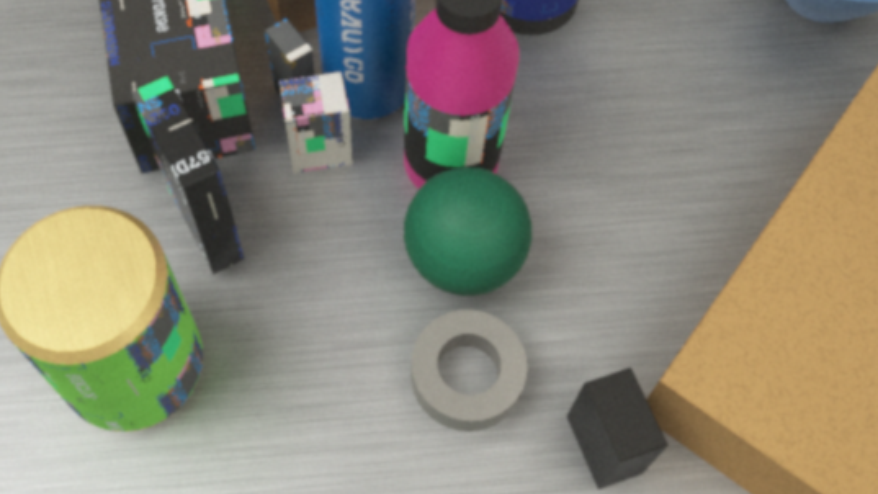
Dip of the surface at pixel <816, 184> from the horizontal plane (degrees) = 0 degrees
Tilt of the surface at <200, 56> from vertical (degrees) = 90 degrees
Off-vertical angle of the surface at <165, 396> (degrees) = 0 degrees
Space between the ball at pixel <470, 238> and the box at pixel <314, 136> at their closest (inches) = 2 inches
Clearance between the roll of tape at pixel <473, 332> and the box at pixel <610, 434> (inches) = 1 inch
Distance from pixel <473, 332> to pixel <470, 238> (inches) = 2 inches
